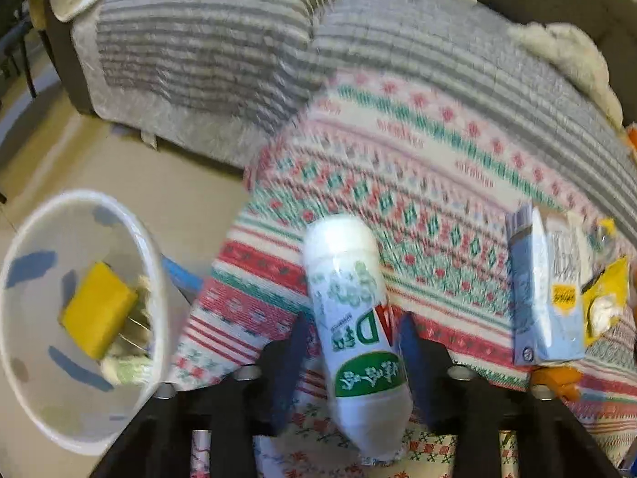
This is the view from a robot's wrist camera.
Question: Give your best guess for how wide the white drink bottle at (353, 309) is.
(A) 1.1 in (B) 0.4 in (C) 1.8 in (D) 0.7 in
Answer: (A) 1.1 in

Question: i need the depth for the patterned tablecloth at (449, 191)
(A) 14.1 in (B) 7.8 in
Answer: (B) 7.8 in

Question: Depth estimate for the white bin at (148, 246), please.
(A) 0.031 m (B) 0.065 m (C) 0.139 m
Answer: (C) 0.139 m

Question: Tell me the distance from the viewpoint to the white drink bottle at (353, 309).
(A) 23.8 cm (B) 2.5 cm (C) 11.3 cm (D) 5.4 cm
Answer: (C) 11.3 cm

